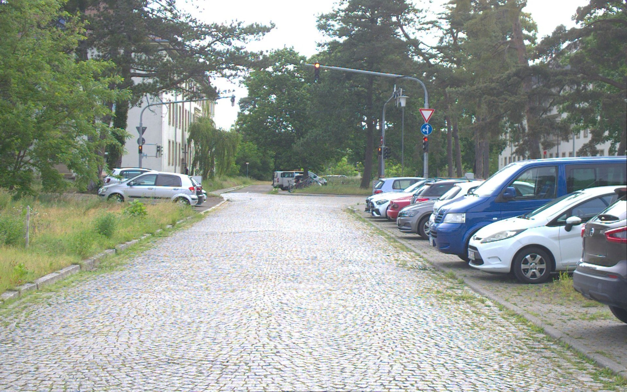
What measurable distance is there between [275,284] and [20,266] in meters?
3.67

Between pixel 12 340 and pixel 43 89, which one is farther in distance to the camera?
pixel 43 89

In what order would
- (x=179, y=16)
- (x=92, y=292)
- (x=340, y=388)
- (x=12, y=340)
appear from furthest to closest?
(x=179, y=16)
(x=92, y=292)
(x=12, y=340)
(x=340, y=388)

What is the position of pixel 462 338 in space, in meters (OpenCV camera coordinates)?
(1.47, 1.42, 10.88)

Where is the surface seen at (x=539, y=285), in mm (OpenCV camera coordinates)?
(3468, 1407, 17034)

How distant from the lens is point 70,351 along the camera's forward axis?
9.57 meters

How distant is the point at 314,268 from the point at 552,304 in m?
4.83

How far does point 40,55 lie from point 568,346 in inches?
1211

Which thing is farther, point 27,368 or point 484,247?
point 484,247

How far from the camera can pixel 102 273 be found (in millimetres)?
17738

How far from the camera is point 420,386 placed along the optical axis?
8.16 m

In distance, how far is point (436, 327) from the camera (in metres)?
11.6

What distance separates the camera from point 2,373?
8.61 m

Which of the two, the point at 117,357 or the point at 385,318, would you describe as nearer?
the point at 117,357

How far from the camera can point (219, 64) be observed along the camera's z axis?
193 feet

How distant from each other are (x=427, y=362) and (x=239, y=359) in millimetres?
1574

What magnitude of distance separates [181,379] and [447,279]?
32.6 feet

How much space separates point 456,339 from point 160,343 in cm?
285

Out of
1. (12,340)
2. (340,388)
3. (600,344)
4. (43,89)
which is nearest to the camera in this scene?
(340,388)

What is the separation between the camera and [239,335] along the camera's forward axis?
10.5m

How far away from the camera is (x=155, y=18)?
201ft

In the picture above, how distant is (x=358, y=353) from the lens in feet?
31.5

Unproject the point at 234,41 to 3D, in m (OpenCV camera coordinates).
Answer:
(-4.32, -8.38, 62.82)
